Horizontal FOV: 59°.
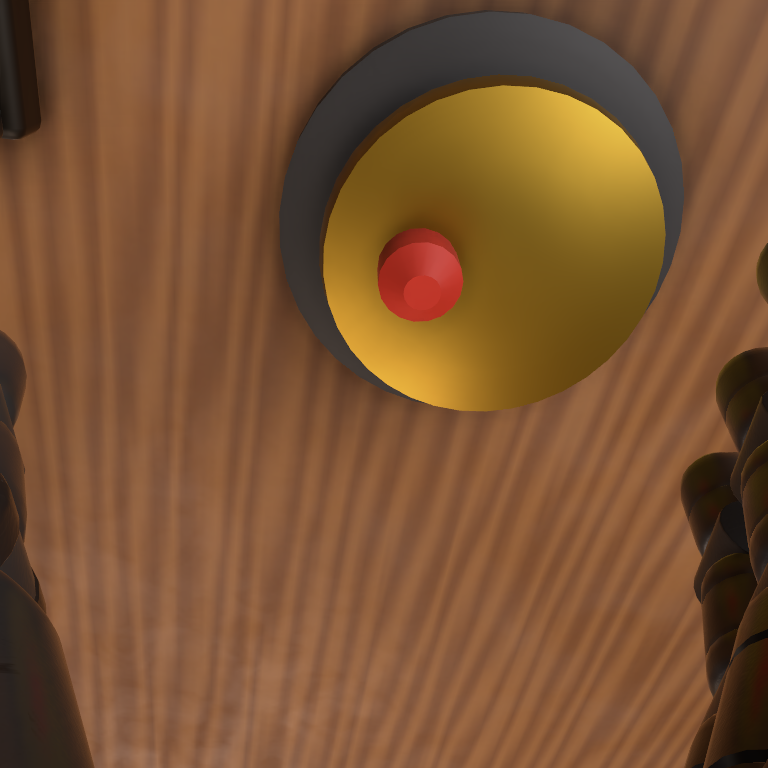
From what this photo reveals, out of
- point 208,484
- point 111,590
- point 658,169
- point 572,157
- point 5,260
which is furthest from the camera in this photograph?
point 111,590

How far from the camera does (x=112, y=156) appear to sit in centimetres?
26.5

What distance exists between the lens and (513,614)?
40.4 centimetres

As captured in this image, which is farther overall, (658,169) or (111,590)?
(111,590)

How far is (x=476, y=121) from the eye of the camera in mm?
217

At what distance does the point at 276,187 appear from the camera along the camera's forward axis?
0.272 metres

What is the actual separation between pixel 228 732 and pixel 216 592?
0.438 feet

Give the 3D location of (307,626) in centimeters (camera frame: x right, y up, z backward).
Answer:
(-4.5, -14.4, -40.5)

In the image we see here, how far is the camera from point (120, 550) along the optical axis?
37.1 cm

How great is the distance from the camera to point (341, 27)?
244 millimetres

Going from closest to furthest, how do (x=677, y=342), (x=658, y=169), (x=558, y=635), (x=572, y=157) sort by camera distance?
(x=572, y=157) → (x=658, y=169) → (x=677, y=342) → (x=558, y=635)

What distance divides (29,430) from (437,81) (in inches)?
9.68

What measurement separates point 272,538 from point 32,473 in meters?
0.125

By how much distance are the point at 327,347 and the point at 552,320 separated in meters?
0.098

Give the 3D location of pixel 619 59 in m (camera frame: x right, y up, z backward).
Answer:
(0.083, 0.114, -0.240)

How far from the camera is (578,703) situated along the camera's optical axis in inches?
17.70

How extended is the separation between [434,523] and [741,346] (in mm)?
173

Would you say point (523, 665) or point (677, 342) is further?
point (523, 665)

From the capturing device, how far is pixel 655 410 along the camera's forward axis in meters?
0.332

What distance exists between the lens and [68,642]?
408mm

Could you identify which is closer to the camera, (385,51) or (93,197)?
(385,51)

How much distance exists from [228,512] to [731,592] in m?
0.270

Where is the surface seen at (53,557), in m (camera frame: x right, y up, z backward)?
(-0.180, -0.094, -0.372)
